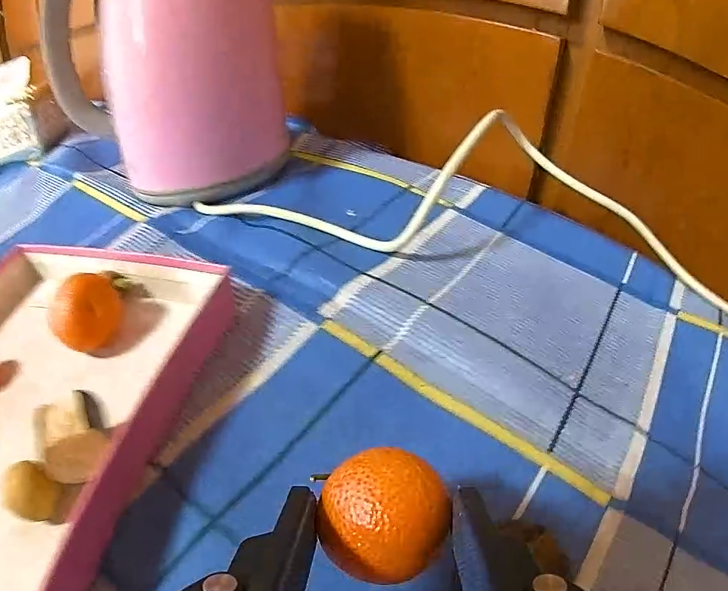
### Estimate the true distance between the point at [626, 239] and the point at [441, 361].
About 208 millimetres apart.

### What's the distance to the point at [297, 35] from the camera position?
The point at [297, 35] sits about 423 millimetres away.

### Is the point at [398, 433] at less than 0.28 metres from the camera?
Yes

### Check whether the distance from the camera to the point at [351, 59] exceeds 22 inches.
No

